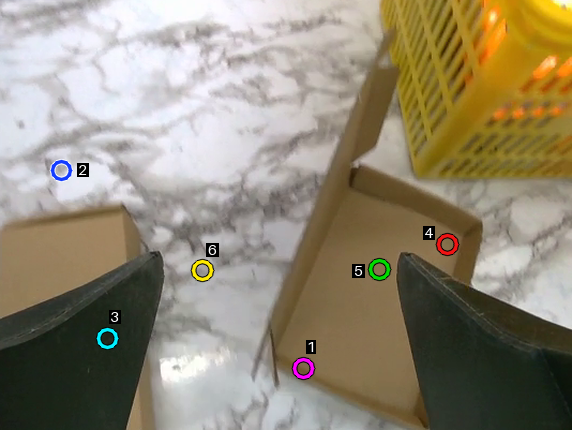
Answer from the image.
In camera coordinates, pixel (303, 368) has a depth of 14.1 inches.
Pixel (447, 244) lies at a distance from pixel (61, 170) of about 15.2 inches.
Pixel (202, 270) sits 15.1 inches from the camera.
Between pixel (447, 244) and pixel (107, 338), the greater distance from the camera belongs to pixel (447, 244).
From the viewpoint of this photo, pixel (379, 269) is 15.8 inches away.
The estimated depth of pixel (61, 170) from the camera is 15.9 inches.
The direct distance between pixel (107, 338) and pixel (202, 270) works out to 10.9 inches.
